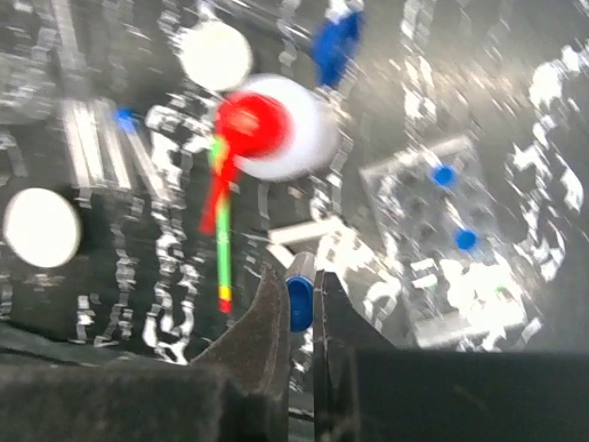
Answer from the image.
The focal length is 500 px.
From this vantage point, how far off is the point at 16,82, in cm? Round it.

42

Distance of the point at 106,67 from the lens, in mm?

402

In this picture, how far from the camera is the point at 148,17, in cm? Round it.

39

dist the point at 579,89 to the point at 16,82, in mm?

440

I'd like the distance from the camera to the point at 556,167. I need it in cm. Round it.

34

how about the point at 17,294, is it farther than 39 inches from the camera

No.

